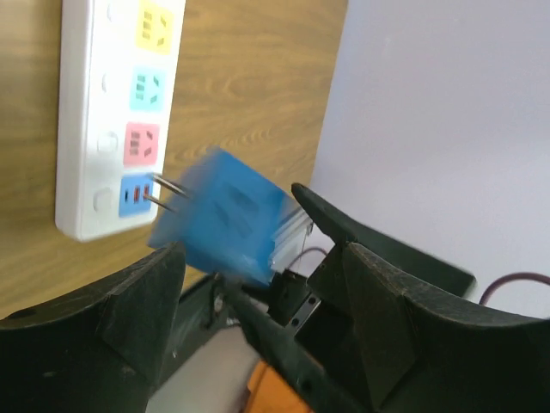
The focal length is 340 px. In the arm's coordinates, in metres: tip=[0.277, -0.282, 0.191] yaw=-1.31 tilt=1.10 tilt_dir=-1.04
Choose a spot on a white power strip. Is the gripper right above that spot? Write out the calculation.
White power strip: at (119, 43)
Spot straight below the gripper: (24, 159)
Offset right in the image ≈ 0.070 m
Offset up in the image ≈ 0.060 m
Image right, in the arm's axes = (cos(yaw), sin(yaw)) = (cos(-1.31), sin(-1.31)) = (0.258, -0.966)
Image up, in the arm's axes = (-sin(yaw), cos(yaw)) = (0.966, 0.258)
Move = offset right × image right + offset up × image up = 0.070 × (0.258, -0.966) + 0.060 × (0.966, 0.258) = (0.076, -0.052) m
New position = tip + move = (0.277, -0.282) + (0.076, -0.052) = (0.353, -0.334) m
Length of the move = √(0.076² + (-0.052)²) = 0.092 m
Lined up (within 0.02 m)? 0.092 ≥ 0.02, so no
